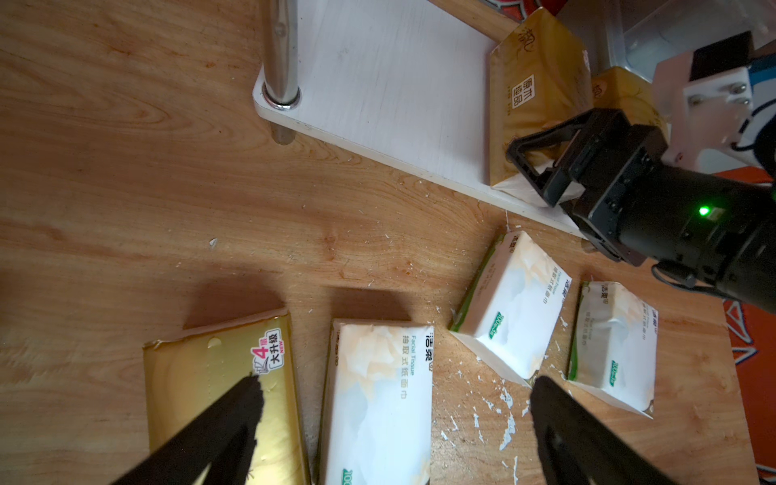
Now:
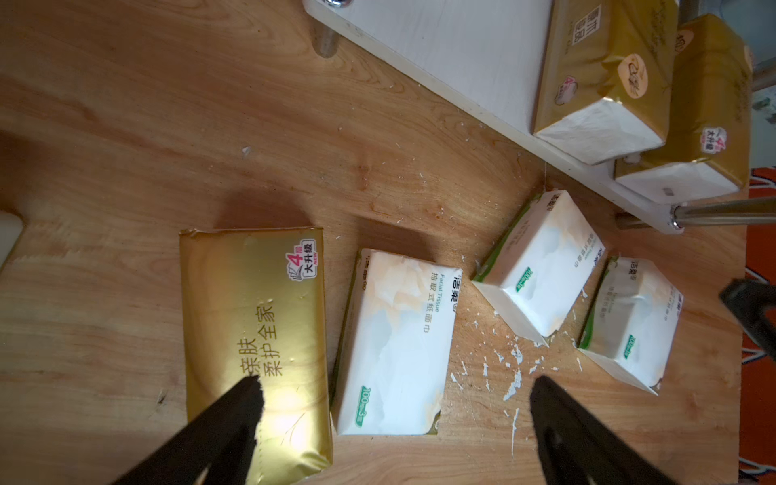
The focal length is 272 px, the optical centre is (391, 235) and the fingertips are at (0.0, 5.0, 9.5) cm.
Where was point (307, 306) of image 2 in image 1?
[276, 398]
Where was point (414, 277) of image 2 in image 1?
[385, 344]
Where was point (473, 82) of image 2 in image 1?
[421, 151]
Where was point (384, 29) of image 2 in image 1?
[331, 121]
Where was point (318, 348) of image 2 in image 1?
[291, 439]
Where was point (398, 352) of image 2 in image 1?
[377, 425]
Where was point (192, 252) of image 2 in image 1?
[156, 364]
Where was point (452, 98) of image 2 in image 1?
[402, 167]
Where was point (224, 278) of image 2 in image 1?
[189, 385]
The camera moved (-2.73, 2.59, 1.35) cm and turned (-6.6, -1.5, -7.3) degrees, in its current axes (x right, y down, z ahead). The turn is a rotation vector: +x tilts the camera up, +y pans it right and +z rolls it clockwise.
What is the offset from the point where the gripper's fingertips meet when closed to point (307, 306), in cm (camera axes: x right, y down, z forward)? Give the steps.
Same point in image 1: (276, 398)
Lens distortion: small, but non-square pixels can throw off triangulation
Depth by eye: about 17.9 cm
Right of the camera: about -5.6 cm
Down from the camera: about 4.4 cm
Offset = (right, down, depth) - fingertips = (-5.6, 4.4, 17.9) - (0.0, 5.0, 9.5) = (-5.6, -0.6, 8.4) cm
If I closed now, would that point be between the fingertips? no
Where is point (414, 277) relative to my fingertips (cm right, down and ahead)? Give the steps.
Same point in image 1: (385, 344)
Lens distortion: small
With the camera's turn undone = (385, 344) rotated by (6.6, 1.5, 7.3) degrees = (381, 308)
Disparity in x = 381 - 414 = -33 px
Pixels from centre = 381 - 391 = -10 px
Depth = (focal length * move right - pixels from centre * move ahead) / disparity = (272 * (-2.73) - (-10) * 1.35) / (-33) = (-742.56 - (-13.5)) / (-33) = -729.06 / (-33) = 22.1 cm
Right of the camera: about 1.9 cm
Down from the camera: about 3.2 cm
Offset = (right, down, depth) - fingertips = (1.9, 3.2, 22.1) - (0.0, 5.0, 9.5) = (1.9, -1.8, 12.6) cm
If I closed now, would that point be between the fingertips? no
